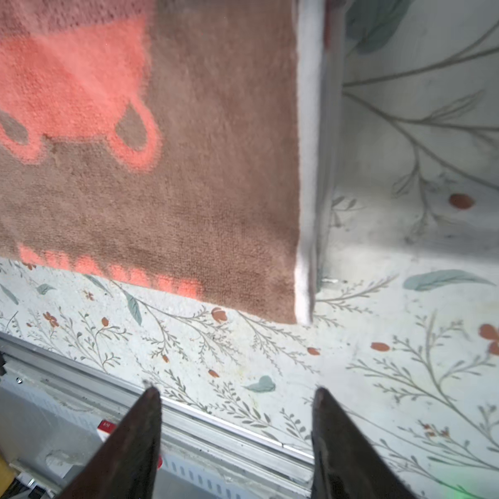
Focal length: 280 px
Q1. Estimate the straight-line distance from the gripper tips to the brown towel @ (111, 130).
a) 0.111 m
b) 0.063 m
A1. a) 0.111 m

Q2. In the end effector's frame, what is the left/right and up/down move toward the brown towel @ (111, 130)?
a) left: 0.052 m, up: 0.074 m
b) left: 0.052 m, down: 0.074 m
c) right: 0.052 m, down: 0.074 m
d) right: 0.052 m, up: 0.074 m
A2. a) left: 0.052 m, up: 0.074 m

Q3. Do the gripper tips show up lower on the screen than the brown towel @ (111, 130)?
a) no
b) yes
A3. b) yes

